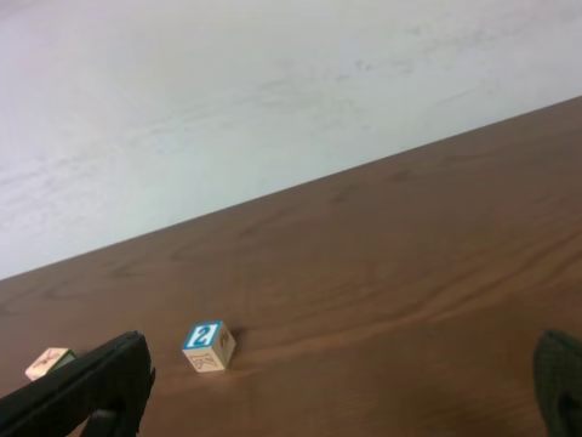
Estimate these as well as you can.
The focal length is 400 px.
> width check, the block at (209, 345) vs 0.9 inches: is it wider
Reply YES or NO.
YES.
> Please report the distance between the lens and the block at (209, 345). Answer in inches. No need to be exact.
13 inches.
